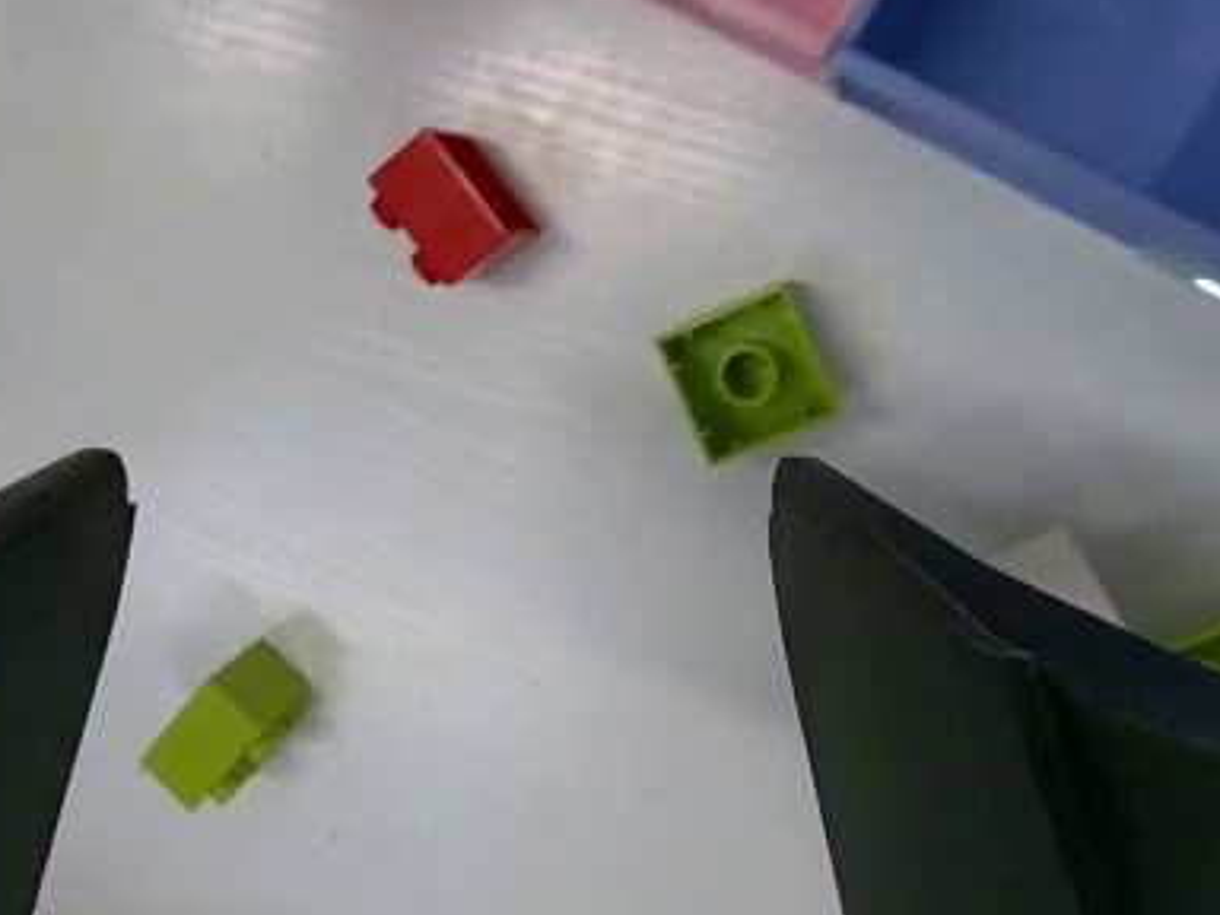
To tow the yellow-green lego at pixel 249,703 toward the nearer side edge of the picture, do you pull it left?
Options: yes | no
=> yes
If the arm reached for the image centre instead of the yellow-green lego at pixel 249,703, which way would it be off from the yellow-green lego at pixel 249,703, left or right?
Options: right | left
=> right
